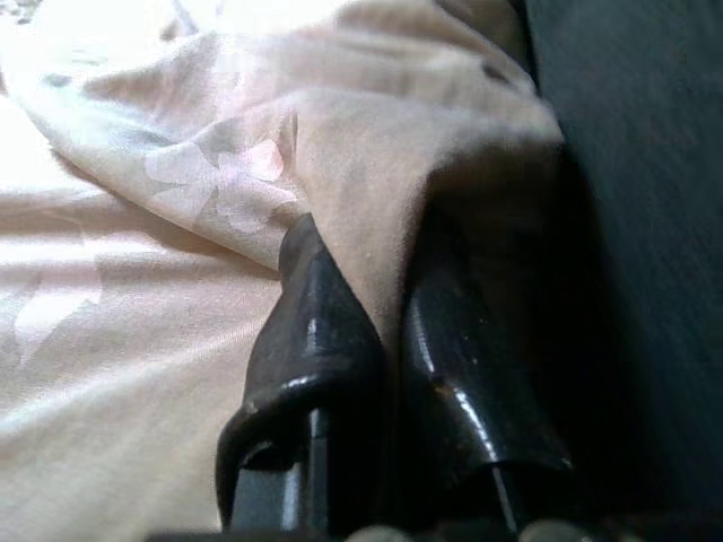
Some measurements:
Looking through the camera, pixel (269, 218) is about 10.0 centimetres away.
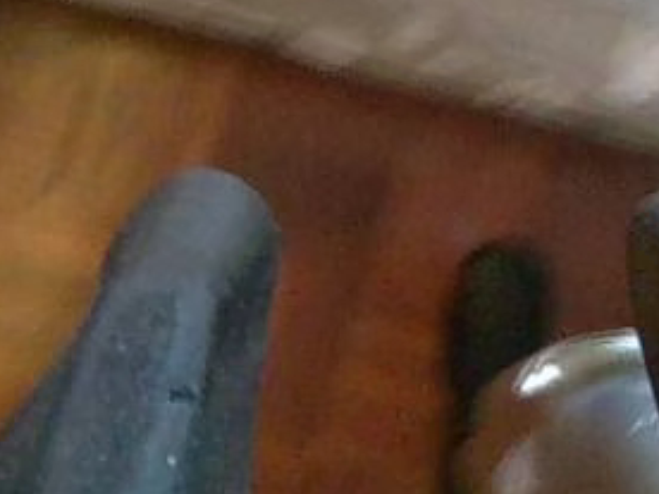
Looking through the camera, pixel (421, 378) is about 69.6 centimetres away.
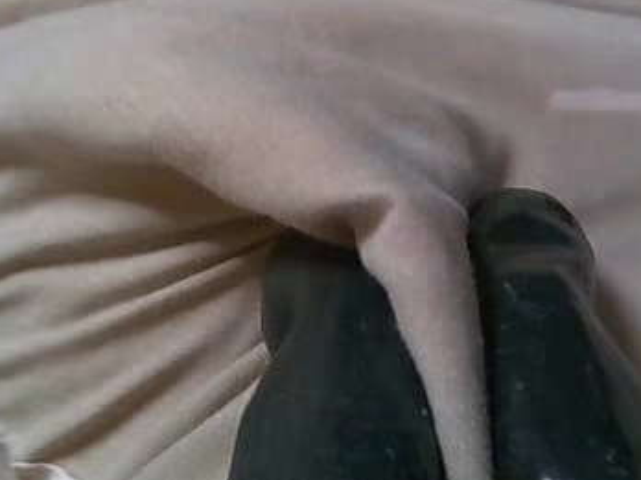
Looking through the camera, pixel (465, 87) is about 11.0 centimetres away.
